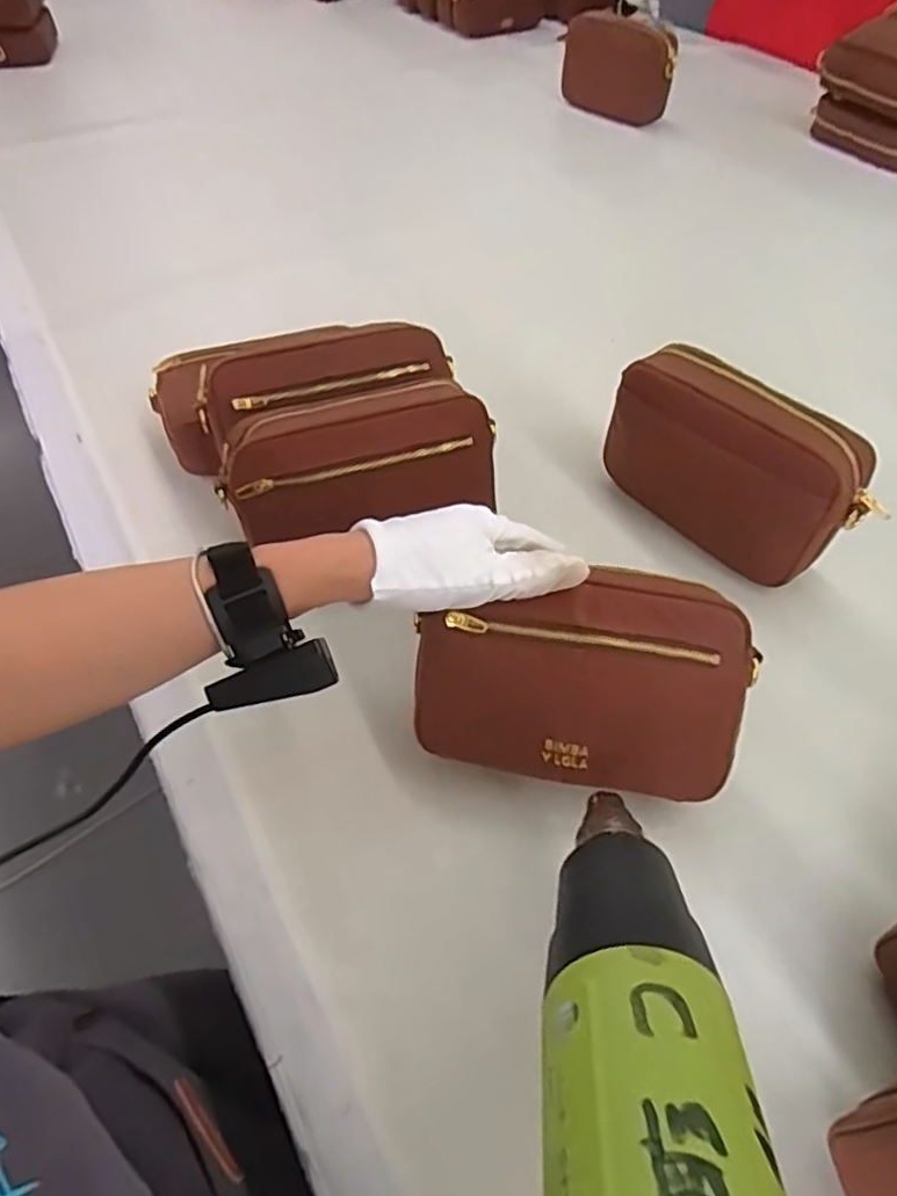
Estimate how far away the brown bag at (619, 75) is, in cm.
121.0
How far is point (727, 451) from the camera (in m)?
0.55
